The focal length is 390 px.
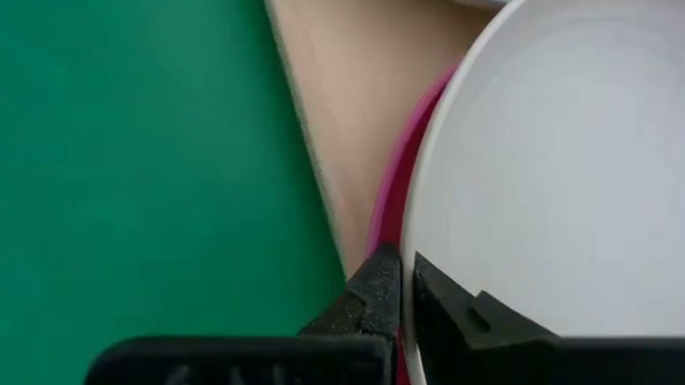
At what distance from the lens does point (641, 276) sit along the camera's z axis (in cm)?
13.8

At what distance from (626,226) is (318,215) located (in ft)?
0.392

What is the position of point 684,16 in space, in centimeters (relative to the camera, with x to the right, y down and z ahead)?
(11.5, -5.9, 12.4)

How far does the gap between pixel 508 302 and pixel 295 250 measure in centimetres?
8.7

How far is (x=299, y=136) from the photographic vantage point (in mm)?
174

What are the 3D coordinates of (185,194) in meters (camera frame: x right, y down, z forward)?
(-0.064, 0.001, 0.160)

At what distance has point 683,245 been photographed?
14.3 centimetres

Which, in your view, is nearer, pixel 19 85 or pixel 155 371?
pixel 155 371

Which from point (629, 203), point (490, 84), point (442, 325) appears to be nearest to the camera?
point (442, 325)

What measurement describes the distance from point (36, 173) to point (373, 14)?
0.452 feet

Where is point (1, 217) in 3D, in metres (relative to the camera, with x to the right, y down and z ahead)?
(-0.123, 0.009, 0.145)

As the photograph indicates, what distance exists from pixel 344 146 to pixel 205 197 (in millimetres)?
67

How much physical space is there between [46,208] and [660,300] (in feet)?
0.761

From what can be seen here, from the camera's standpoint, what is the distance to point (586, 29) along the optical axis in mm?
119

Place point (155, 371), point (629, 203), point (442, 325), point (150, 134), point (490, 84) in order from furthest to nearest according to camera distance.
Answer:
point (150, 134) > point (629, 203) > point (490, 84) > point (442, 325) > point (155, 371)

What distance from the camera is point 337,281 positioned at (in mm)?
171

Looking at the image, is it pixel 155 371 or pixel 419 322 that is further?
pixel 419 322

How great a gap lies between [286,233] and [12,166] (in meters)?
0.104

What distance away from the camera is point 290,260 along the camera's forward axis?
0.550ft

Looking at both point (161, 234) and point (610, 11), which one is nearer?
point (610, 11)

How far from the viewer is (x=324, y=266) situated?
171 millimetres

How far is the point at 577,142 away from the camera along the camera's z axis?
13.0 centimetres

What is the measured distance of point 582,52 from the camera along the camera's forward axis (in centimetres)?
12.2
